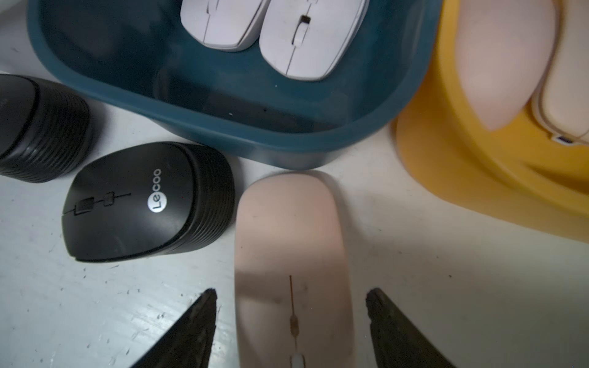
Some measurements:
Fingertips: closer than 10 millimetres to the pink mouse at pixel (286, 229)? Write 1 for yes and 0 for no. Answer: 0
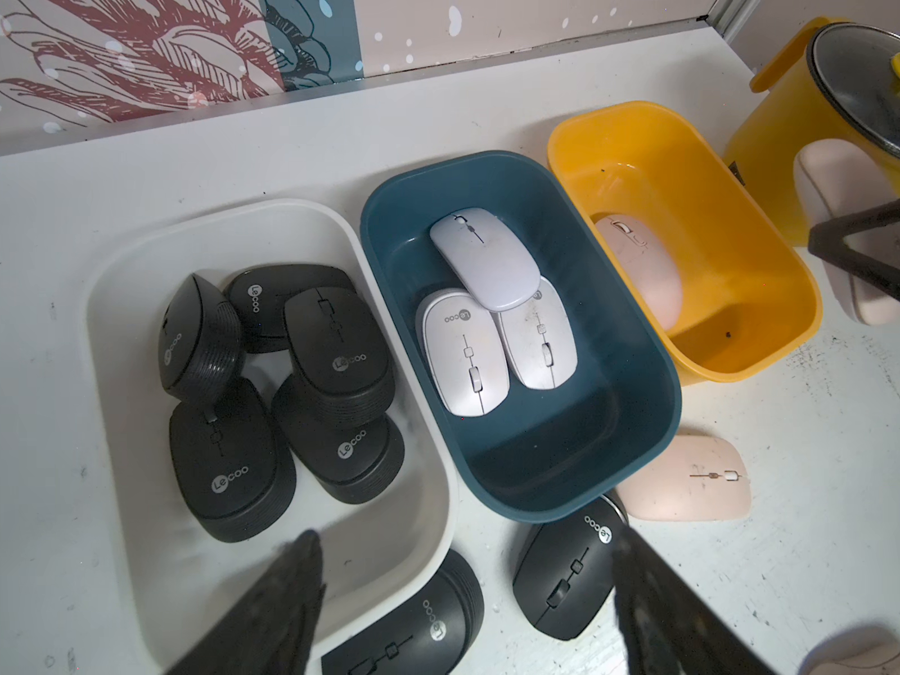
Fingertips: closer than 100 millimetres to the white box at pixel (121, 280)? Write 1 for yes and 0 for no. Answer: 0
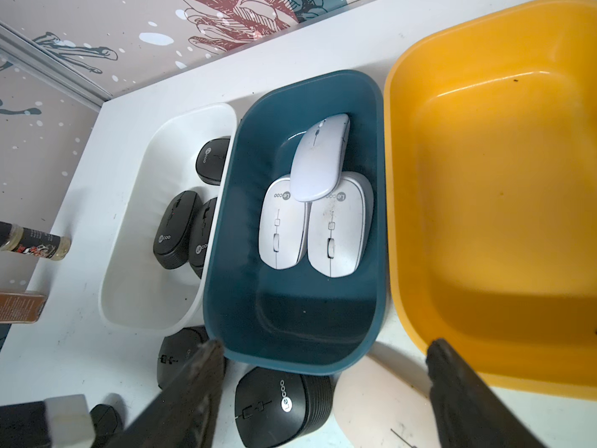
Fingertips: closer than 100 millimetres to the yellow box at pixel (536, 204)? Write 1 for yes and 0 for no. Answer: 0
